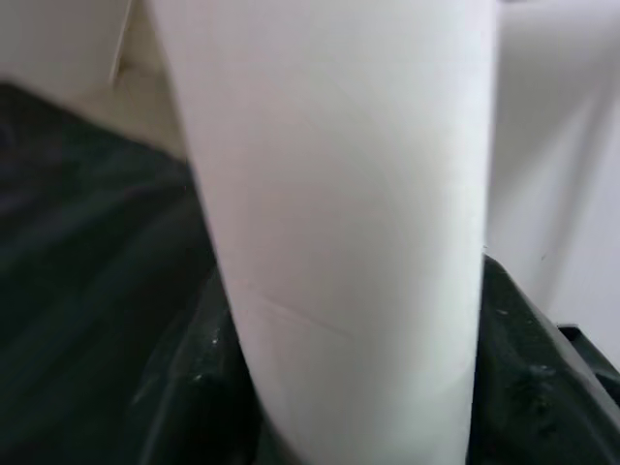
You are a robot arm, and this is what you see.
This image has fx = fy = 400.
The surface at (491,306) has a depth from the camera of 65 millimeters.
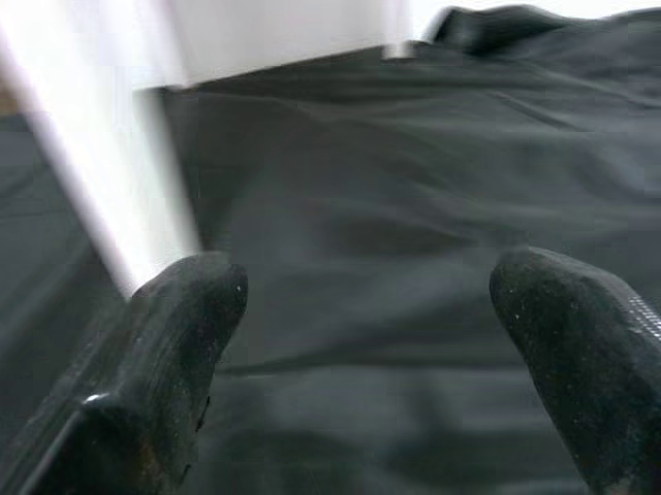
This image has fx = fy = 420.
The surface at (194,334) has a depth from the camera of 71 millimeters.
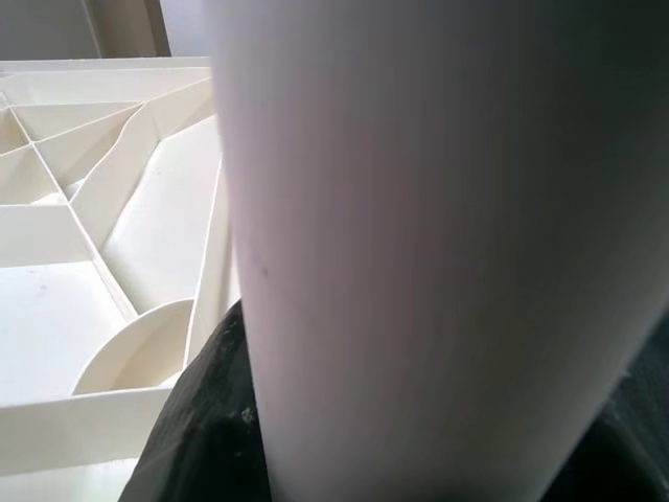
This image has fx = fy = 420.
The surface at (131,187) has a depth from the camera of 265 millimeters.
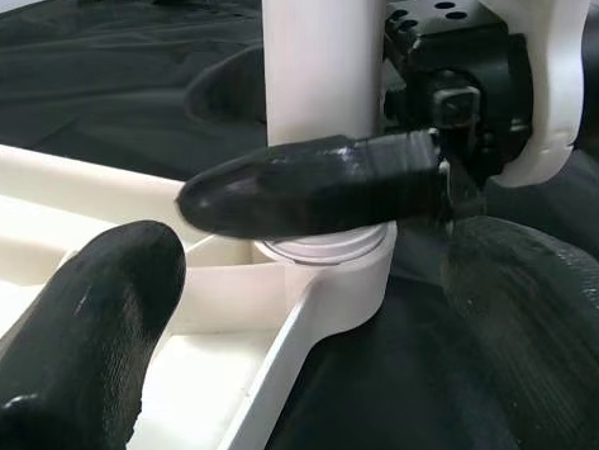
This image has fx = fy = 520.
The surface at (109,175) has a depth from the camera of 204 millimeters.
